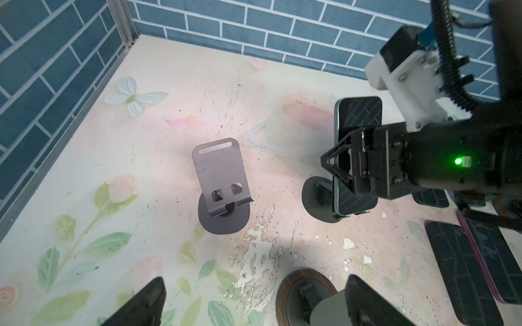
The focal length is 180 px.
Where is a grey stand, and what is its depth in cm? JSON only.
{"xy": [223, 206], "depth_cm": 24.1}
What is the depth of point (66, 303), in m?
0.22
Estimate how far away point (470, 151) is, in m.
0.13
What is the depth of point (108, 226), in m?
0.27
